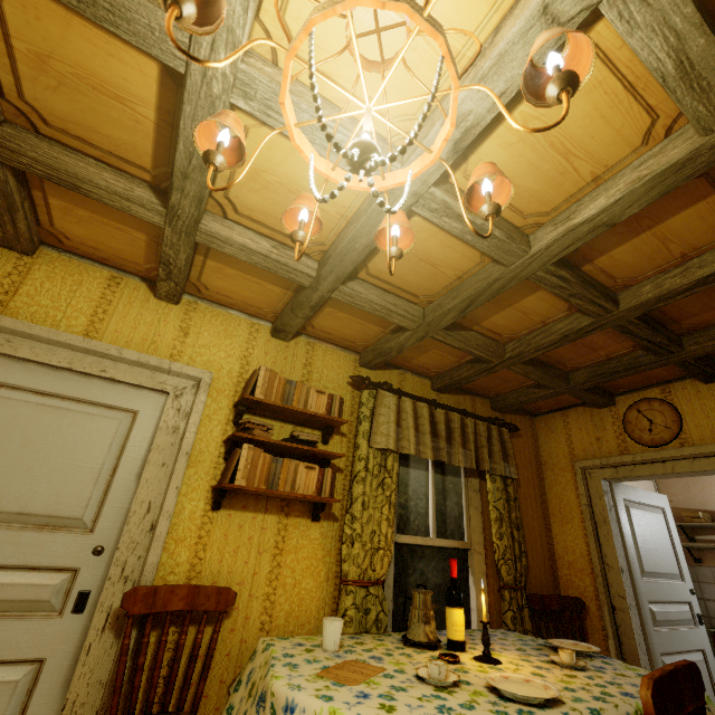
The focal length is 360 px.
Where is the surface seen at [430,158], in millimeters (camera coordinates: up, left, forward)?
(593, -217, 1062)

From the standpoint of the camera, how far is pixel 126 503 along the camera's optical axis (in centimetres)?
207

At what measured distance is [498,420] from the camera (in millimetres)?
3621

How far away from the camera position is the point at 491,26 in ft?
3.83

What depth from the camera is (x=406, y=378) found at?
3.47 meters

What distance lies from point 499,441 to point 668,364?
1475 millimetres

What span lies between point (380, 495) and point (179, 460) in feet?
4.66

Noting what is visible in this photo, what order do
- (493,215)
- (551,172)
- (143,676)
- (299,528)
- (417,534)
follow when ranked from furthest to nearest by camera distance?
(417,534), (299,528), (143,676), (551,172), (493,215)

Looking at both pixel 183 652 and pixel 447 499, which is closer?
pixel 183 652

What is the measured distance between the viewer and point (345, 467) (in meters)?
2.80

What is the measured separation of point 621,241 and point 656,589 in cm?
332

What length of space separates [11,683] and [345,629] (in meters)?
1.64

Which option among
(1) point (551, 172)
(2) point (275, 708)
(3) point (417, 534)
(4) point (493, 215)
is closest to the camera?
(4) point (493, 215)

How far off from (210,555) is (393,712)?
1344 millimetres

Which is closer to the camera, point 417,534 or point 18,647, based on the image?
point 18,647

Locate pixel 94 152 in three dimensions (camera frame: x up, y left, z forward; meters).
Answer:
(0.97, 1.24, 1.69)

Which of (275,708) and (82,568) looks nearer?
(275,708)

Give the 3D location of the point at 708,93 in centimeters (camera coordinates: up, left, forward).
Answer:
(88, -117, 119)

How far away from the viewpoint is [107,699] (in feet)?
5.54

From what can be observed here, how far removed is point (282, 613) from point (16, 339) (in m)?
2.26

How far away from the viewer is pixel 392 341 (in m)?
2.84

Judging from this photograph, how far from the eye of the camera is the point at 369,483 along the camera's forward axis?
267 cm

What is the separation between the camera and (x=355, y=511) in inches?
100
